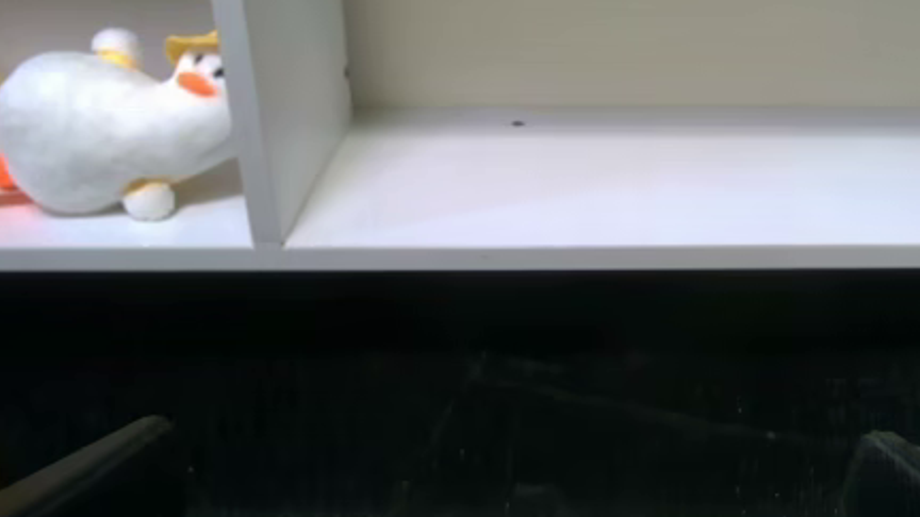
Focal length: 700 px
To grab the white duck plush, do I steer left or right? Use a full sentence. Answer: The lateral correction needed for the white duck plush is to the left.
How far to go forward till I'm level with the white duck plush (cm)? Roughly is fine. Use a full sentence. Answer: In the pointing direction, the distance still to close between the jaws and the white duck plush is 22 cm.
